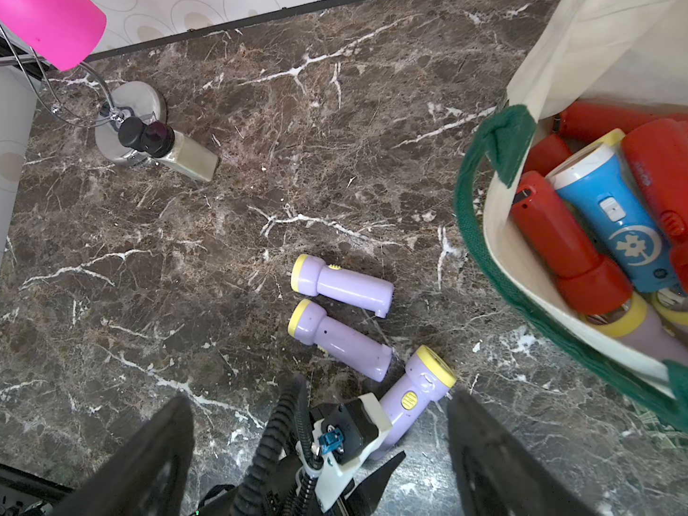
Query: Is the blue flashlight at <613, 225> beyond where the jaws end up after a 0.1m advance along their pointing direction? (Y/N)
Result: Y.
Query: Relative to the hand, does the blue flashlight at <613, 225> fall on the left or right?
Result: Right.
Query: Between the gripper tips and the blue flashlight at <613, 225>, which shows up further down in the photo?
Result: The gripper tips.
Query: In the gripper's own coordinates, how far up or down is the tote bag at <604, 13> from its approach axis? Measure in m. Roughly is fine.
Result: Up 0.11m.
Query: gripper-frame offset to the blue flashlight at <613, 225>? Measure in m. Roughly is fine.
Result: Right 0.23m; down 0.02m; forward 0.17m.
